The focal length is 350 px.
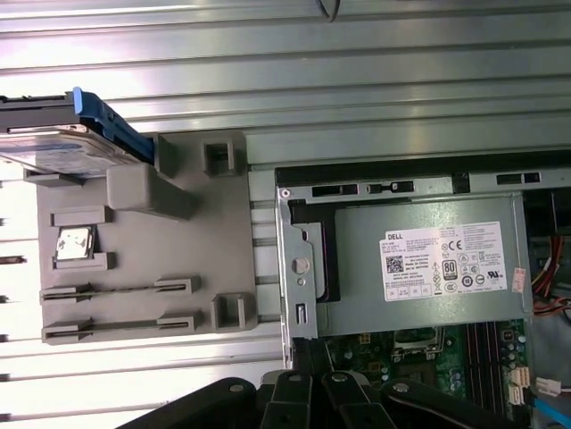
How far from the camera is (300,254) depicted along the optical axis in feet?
0.653

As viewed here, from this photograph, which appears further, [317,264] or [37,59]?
[37,59]

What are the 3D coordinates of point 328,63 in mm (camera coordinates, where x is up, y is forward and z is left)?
(169, 382, -47)

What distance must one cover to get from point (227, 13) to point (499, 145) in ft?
1.079

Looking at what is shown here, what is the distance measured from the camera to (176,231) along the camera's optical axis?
0.361 metres

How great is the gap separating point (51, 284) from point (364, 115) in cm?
36.9

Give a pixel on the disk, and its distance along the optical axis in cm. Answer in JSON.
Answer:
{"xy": [56, 144], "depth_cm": 24.4}

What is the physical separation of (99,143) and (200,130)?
0.454 feet

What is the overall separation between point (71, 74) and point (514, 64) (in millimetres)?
483

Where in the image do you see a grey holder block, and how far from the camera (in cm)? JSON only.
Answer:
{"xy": [144, 242], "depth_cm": 35.9}

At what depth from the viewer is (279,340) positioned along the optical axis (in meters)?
0.367

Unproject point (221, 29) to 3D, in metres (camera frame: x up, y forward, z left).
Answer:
(0.206, 0.379, 0.069)

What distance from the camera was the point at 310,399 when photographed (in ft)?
0.314

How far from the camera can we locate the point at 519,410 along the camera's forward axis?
349mm

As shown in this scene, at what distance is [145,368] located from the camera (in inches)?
14.23

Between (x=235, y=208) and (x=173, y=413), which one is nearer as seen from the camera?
(x=173, y=413)

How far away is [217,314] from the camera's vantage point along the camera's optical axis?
32.4 cm

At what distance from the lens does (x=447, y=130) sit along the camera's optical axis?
382 millimetres

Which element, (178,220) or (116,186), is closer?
(116,186)
